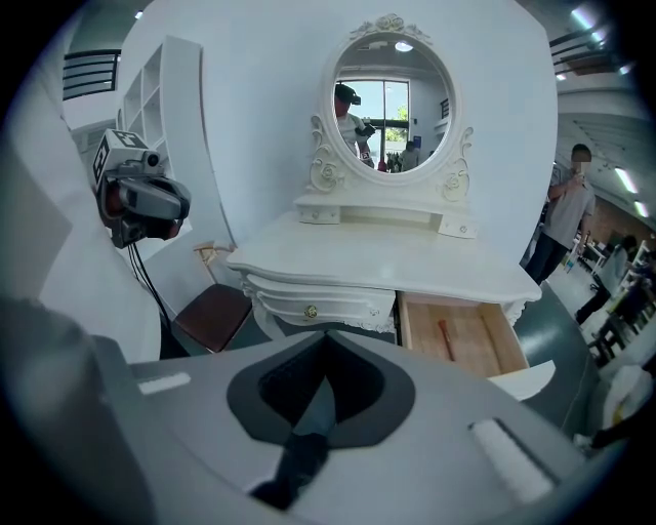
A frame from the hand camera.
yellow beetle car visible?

nope

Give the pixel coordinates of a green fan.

I can't find the green fan in this picture.

